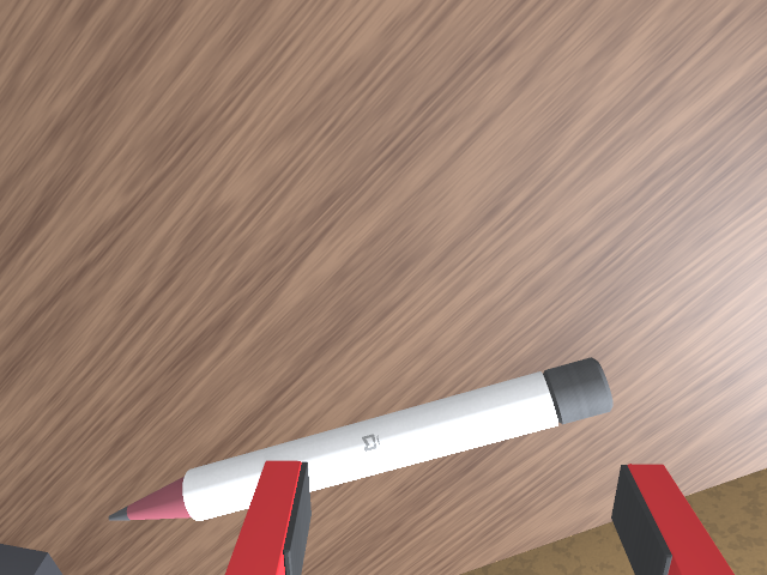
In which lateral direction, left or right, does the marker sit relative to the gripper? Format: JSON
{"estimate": "left"}
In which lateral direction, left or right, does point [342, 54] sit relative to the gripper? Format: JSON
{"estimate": "left"}
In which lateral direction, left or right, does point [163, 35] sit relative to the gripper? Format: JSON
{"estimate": "left"}
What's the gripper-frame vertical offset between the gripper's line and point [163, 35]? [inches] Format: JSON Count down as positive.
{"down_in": -2.5}
